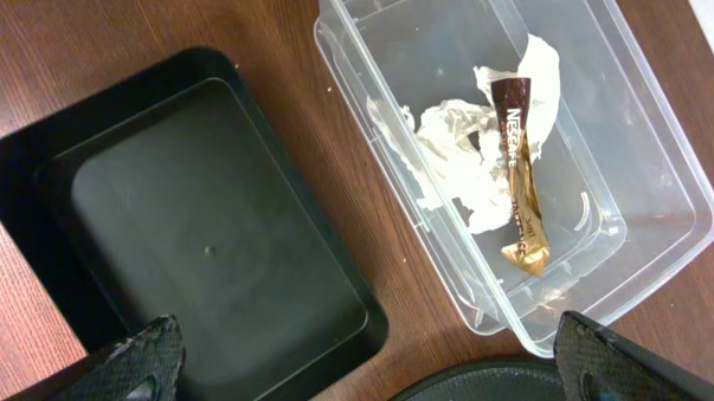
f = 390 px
Operator: Should someone behind the camera, looking the same way, grab the black tray at (x=160, y=214) with their left or right hand if they want to reach across their body?
Robot: right
Operator: If the brown wrapper at (x=528, y=252) is the target, which direction of camera turn would worsen the aim, left or right?
Robot: left
